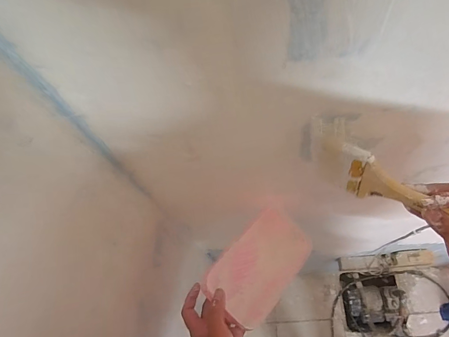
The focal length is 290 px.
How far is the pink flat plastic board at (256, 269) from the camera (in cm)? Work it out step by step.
Opposite edges: (298, 226), (227, 312)
True size ≈ 19.3 cm
Size in pixels = √((298 - 227)² + (312 - 226)²) = 112 px
Distance from the camera = focal length · true size / size in pixels = 290 · 19.3 / 112 = 50.0 cm
